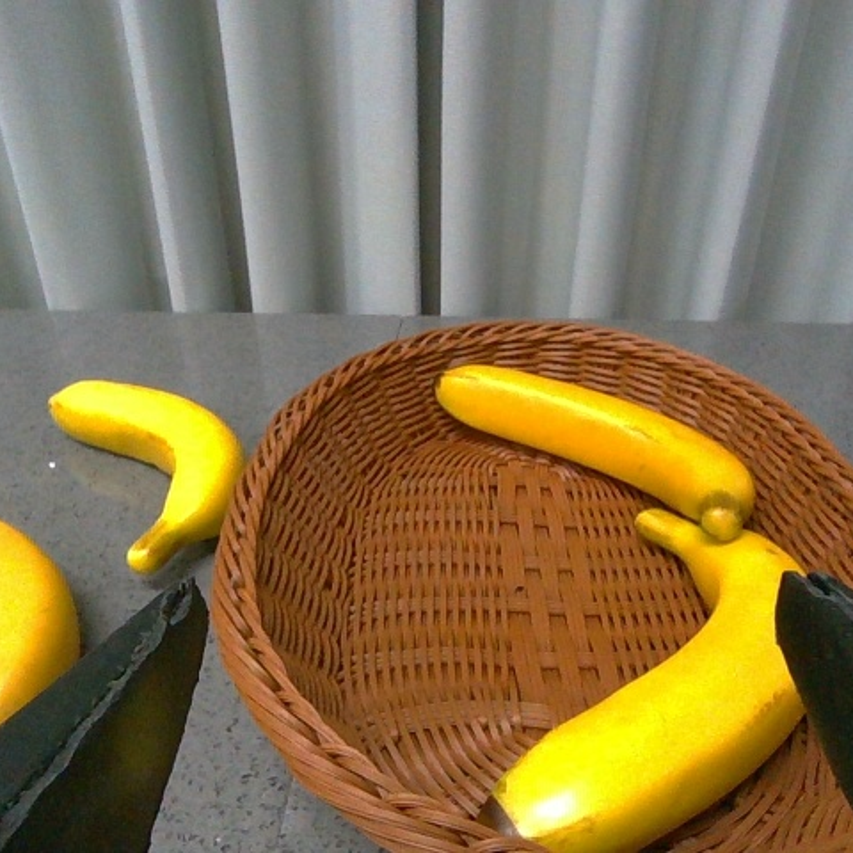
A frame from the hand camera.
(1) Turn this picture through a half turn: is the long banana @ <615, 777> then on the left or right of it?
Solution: left
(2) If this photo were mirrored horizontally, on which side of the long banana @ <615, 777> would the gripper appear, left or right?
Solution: right
